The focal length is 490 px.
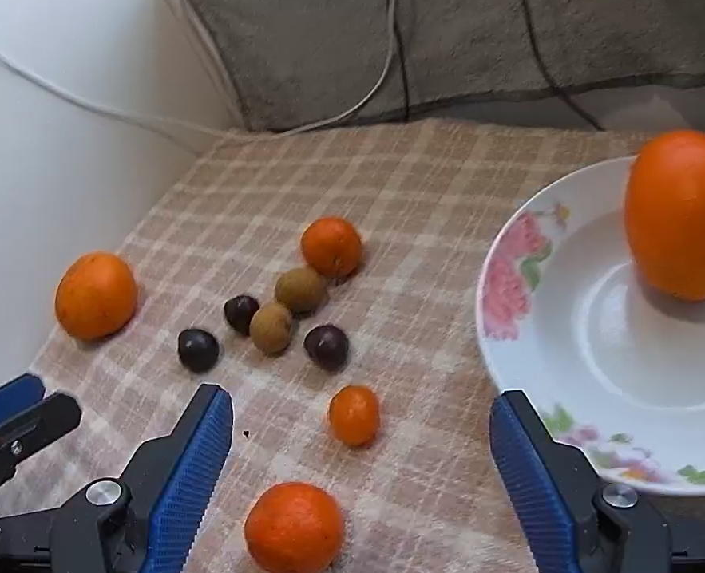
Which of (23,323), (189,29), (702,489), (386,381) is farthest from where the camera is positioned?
(189,29)

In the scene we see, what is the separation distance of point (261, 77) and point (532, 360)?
1.310 ft

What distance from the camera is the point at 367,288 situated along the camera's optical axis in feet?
0.928

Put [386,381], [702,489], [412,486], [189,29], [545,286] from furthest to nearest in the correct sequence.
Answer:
[189,29] → [386,381] → [545,286] → [412,486] → [702,489]

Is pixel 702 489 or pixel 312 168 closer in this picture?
pixel 702 489

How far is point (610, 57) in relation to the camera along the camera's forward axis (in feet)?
0.911

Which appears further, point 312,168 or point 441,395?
point 312,168

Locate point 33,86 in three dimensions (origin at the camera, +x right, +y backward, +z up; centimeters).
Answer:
(-28.3, -34.2, 17.4)

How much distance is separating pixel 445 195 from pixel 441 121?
0.308 feet

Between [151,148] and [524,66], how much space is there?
0.359 meters

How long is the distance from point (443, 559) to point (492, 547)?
0.063 ft

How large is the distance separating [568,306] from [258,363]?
0.567 feet

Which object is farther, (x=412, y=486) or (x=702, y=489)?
(x=412, y=486)

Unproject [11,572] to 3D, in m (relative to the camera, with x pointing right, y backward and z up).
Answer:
(-0.057, -0.057, -0.048)

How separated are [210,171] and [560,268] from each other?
0.371m

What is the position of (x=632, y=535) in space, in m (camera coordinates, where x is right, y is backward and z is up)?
(0.044, -0.062, -0.040)

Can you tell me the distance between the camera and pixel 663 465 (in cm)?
13.4

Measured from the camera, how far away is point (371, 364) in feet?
0.814

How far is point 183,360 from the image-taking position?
0.283 meters

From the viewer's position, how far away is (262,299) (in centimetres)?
31.4

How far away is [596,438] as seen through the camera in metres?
0.153

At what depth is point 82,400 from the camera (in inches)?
12.20

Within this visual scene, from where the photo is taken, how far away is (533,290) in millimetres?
214
